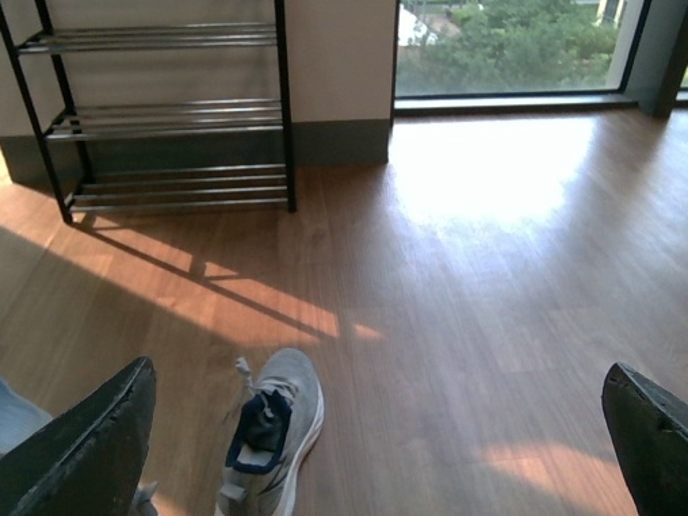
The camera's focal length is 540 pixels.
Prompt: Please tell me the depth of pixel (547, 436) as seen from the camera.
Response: 69.2 centimetres.

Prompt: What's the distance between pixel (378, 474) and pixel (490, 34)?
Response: 143.2 centimetres.

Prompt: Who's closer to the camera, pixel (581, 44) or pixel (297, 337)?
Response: Pixel (297, 337).

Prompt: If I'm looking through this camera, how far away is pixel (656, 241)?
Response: 107.5 centimetres.

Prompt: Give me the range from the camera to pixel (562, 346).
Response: 82.7 centimetres.

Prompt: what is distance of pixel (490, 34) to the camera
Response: 164.6 centimetres.

